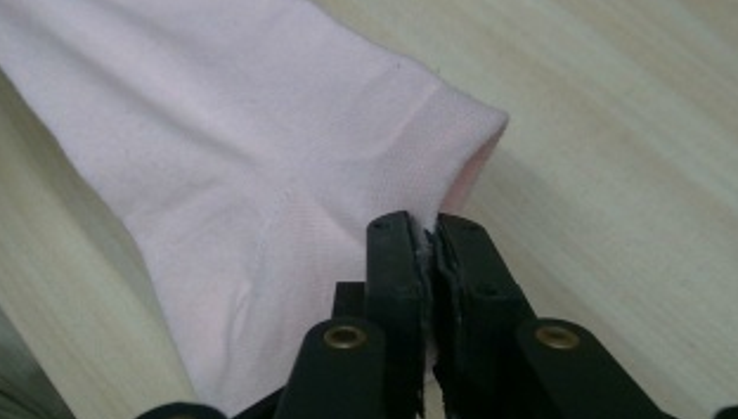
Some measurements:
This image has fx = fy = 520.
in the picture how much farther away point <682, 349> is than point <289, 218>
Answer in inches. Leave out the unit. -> 2
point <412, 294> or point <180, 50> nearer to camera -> point <412, 294>
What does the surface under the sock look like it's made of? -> Wood or wood-effect laminate
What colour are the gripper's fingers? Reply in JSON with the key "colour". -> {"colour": "black"}
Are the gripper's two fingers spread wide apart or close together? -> Close together
